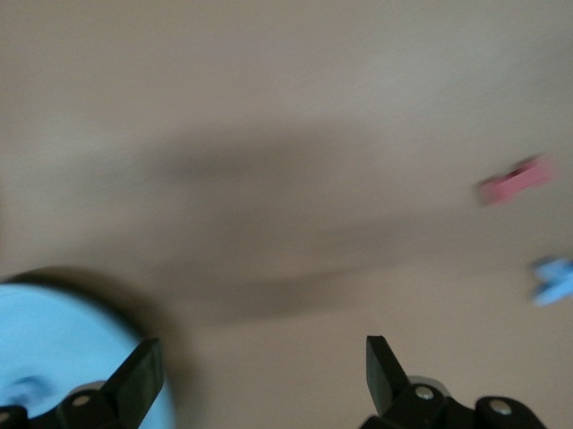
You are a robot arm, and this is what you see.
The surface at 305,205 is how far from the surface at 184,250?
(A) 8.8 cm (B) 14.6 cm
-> (A) 8.8 cm
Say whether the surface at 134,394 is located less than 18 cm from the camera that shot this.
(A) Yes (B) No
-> (A) Yes
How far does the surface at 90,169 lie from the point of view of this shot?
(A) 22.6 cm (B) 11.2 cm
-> (A) 22.6 cm
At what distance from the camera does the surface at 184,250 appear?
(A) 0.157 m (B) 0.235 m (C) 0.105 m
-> (B) 0.235 m
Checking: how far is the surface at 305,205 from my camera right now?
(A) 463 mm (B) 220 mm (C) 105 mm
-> (B) 220 mm
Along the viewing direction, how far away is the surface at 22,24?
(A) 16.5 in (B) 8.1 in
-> (B) 8.1 in
